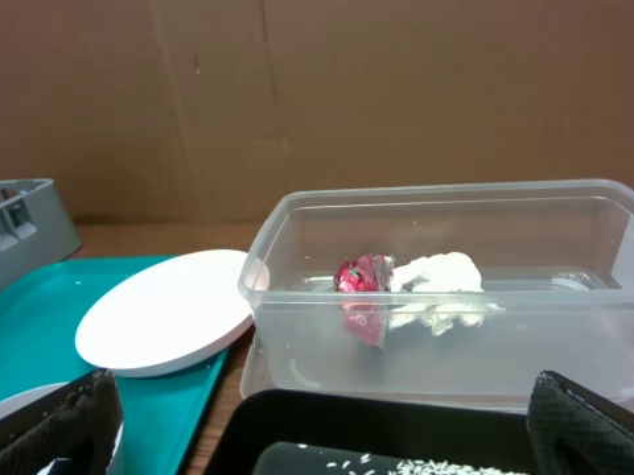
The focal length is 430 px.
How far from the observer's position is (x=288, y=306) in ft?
0.922

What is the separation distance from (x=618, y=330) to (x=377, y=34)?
0.416 metres

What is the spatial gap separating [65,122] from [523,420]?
27.29 inches

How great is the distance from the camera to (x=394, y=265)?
0.446 metres

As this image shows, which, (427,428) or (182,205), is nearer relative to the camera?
(427,428)

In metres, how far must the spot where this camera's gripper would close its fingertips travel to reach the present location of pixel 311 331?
0.199

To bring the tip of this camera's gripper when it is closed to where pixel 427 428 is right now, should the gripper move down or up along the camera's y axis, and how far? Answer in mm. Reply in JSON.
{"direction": "down", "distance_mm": 82}

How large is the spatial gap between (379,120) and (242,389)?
0.385 metres

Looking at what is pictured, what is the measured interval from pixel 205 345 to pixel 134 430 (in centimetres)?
7.8

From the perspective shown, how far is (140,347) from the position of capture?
393mm

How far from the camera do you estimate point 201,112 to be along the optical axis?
1.960ft

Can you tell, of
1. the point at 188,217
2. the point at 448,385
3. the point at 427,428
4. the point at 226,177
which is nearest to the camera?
the point at 427,428

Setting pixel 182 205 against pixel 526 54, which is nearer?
pixel 526 54

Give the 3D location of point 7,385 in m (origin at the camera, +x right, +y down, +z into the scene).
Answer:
(-0.270, 0.130, 0.375)

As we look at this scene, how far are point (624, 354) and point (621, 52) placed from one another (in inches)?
15.56

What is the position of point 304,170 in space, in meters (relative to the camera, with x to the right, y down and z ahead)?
(-0.017, -0.095, 0.613)

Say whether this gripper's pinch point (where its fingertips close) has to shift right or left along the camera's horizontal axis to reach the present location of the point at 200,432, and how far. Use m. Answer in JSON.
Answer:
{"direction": "left", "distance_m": 0.086}

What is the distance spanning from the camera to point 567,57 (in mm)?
495

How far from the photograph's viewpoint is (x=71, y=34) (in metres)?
0.577

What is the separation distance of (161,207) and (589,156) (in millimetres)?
616

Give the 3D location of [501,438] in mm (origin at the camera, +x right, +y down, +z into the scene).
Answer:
(109, 119, 251)

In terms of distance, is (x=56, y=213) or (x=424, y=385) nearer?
(x=424, y=385)

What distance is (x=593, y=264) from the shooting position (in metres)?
0.404

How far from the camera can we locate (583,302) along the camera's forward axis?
244mm

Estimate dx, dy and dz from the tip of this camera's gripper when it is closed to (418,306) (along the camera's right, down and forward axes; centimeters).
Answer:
(6.1, 0.8, 16.6)

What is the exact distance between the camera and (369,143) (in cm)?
58.0

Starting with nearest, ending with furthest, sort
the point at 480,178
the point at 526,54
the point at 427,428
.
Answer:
the point at 427,428
the point at 526,54
the point at 480,178
